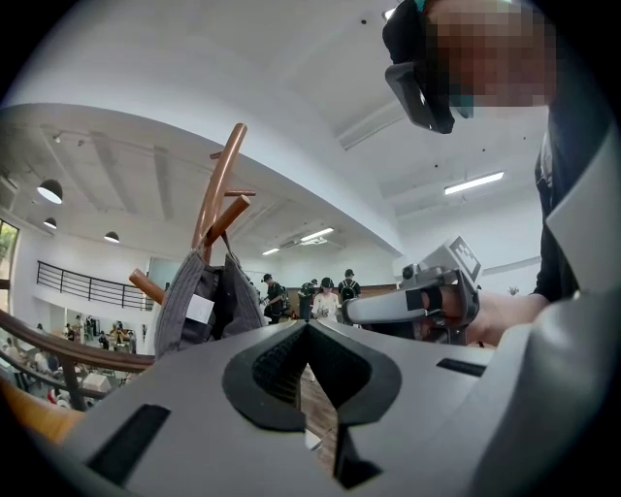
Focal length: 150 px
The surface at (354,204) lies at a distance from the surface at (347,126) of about 1.3 m.
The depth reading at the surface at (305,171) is 1.2 m.
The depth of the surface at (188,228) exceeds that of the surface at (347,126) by 2.5 m.
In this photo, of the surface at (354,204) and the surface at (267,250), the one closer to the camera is the surface at (354,204).
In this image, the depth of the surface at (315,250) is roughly 5.5 m.
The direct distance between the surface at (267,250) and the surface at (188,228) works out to 3.1 m.
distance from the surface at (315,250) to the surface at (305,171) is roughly 4.3 m
